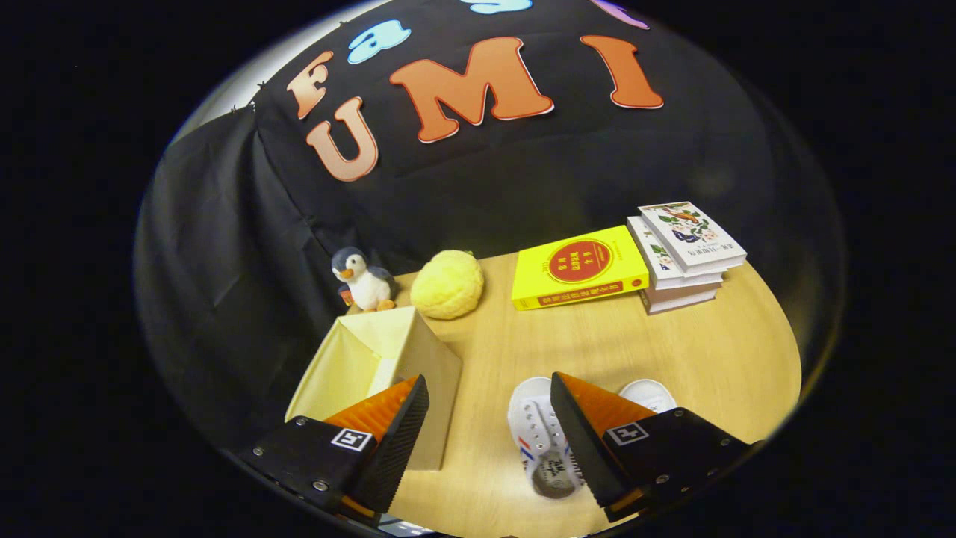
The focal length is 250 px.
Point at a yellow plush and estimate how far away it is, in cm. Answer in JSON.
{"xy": [449, 281], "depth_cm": 47.9}
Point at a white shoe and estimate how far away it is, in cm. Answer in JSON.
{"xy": [642, 391], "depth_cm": 23.0}
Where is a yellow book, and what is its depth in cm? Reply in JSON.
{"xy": [582, 267], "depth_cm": 43.7}
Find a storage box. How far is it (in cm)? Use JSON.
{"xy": [379, 348], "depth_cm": 44.4}
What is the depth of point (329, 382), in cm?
33.2
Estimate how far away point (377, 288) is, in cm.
62.0
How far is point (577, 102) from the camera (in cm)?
39.7
